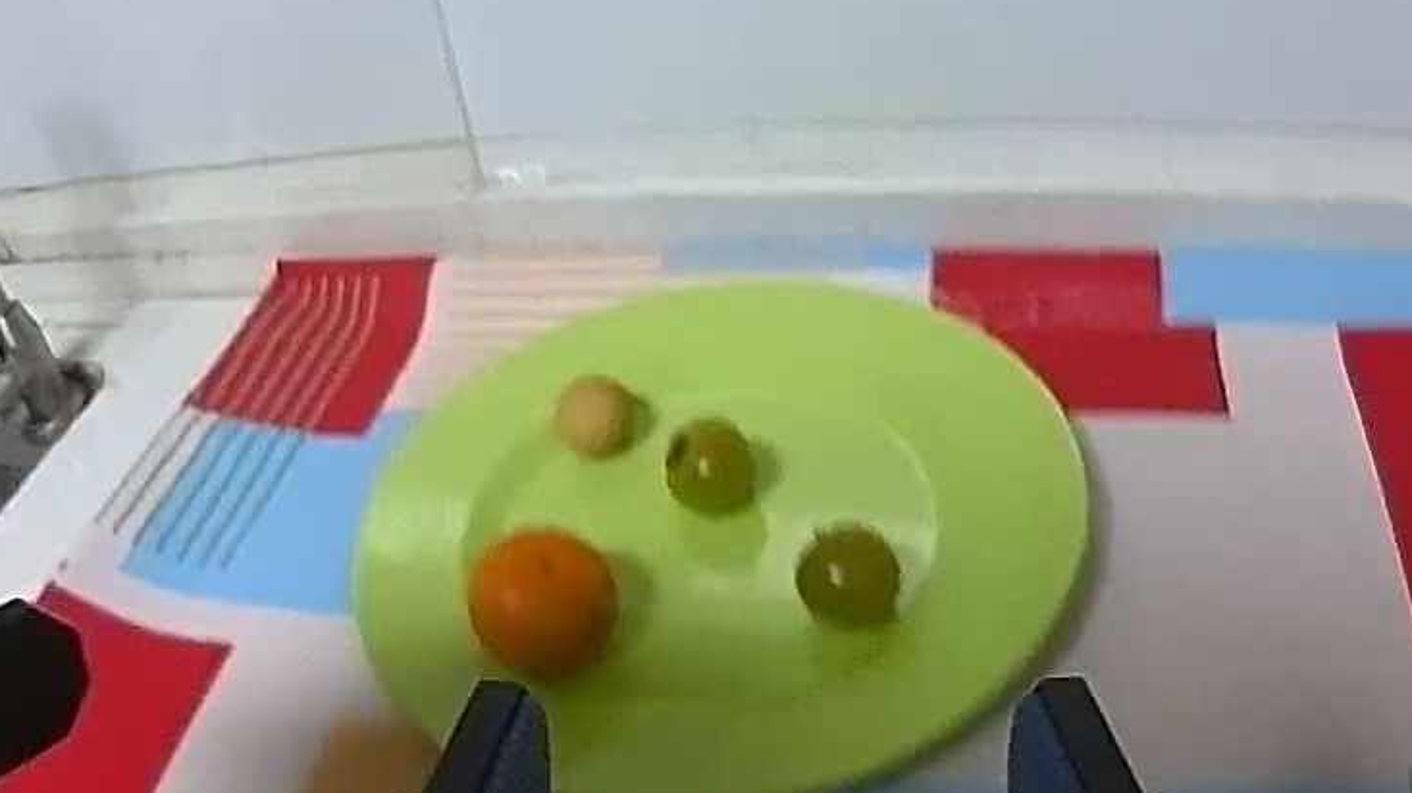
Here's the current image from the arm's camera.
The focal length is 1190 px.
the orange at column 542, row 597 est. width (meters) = 0.040
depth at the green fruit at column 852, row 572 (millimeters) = 309
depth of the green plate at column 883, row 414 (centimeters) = 38.4
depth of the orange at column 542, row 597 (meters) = 0.302
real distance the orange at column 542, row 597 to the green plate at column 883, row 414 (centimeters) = 13.4
